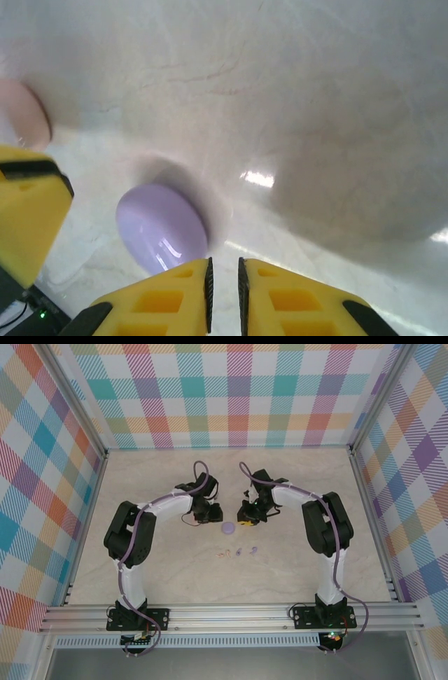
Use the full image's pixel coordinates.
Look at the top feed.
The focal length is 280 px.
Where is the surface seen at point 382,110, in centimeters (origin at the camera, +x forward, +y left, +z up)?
(6.7, -4.0, 1.4)

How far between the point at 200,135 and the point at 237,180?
2.2 cm

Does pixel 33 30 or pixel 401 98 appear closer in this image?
pixel 401 98

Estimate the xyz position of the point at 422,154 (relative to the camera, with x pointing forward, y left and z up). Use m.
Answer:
(0.066, -0.049, 0.004)

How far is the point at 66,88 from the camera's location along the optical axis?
0.144 m

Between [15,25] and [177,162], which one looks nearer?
[177,162]

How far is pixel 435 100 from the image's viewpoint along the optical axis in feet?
0.199

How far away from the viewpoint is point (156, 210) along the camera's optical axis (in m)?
0.118

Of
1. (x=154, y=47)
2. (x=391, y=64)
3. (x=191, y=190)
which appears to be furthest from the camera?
(x=191, y=190)

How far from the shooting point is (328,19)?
0.066 metres

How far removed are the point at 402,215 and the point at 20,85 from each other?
20.0cm

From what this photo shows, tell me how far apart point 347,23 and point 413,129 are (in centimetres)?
3.0

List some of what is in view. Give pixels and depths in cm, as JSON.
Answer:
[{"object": "lilac case", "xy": [161, 224], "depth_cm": 11.6}, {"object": "pale pink round case", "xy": [25, 112], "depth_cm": 15.7}]

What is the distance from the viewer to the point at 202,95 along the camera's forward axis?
0.096 meters

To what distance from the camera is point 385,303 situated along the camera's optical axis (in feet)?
0.294

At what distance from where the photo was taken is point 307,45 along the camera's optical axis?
0.071 m

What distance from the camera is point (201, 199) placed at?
12.0 centimetres

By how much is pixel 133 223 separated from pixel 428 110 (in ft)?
0.364
